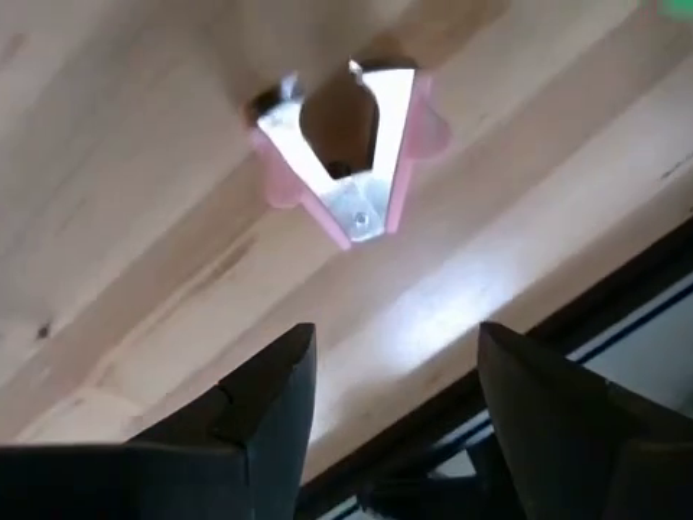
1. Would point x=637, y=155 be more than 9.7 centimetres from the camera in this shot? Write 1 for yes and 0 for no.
1
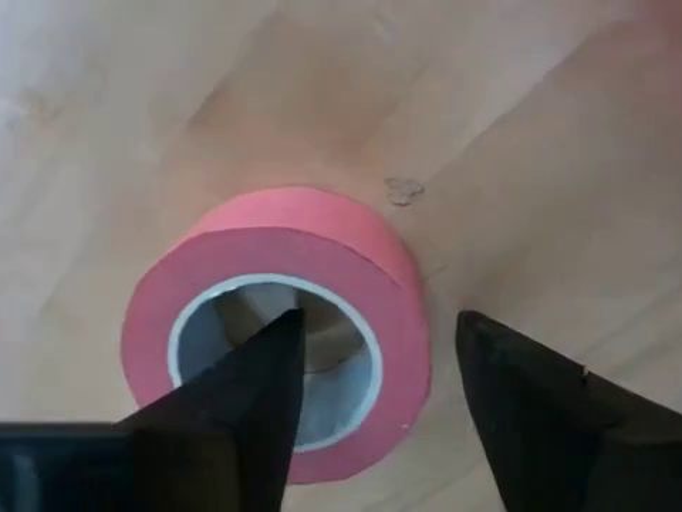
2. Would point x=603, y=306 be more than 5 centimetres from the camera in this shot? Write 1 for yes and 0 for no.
1
